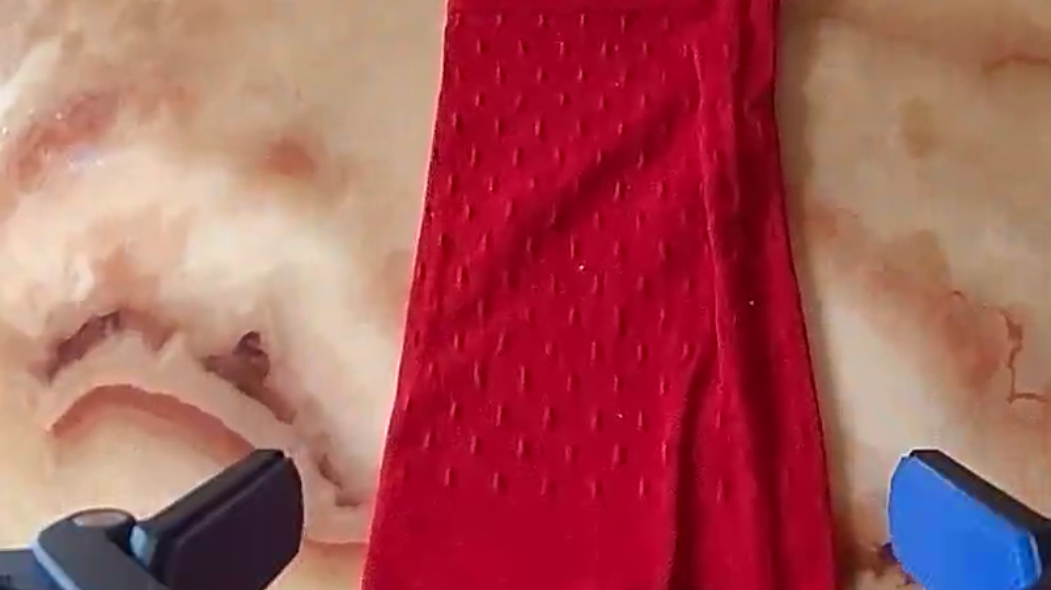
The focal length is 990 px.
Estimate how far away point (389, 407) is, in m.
0.260
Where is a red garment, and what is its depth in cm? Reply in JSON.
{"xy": [598, 542], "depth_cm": 23.8}
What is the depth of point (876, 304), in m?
0.260
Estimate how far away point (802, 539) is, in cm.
23.5
